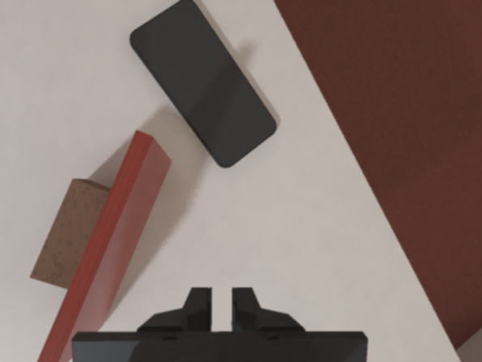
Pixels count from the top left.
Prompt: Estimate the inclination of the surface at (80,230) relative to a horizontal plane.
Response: About 0 degrees.

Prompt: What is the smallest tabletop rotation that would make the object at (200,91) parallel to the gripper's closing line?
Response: About 52 degrees.

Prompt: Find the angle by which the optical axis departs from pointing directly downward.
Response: About 16 degrees.

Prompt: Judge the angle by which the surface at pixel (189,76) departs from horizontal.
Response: About 0 degrees.

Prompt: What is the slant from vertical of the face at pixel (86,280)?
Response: About 79 degrees.

